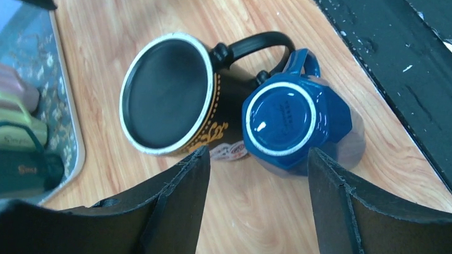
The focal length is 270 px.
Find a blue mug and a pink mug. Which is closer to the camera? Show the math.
Blue mug: at (299, 116), depth: about 16.2 cm
Pink mug: at (8, 82), depth: about 44.9 cm
Depths: 16.2 < 44.9
Closer to the camera: blue mug
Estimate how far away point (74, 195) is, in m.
0.422
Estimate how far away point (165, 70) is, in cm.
22.2
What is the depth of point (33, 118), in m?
0.454
